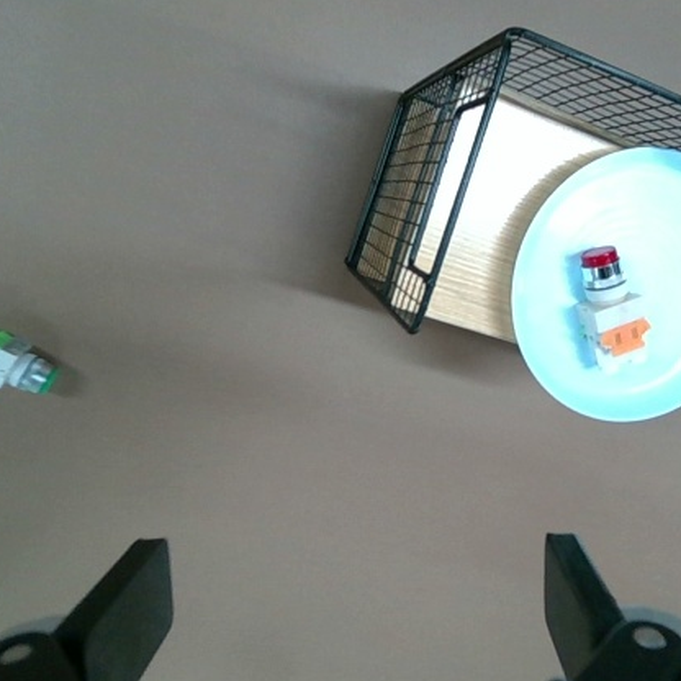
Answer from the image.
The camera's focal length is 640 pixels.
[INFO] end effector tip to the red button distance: 28.9 centimetres.
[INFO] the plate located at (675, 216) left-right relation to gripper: Right.
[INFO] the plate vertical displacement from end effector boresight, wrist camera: Up by 10.2 centimetres.
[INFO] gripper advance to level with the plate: 27.3 centimetres.
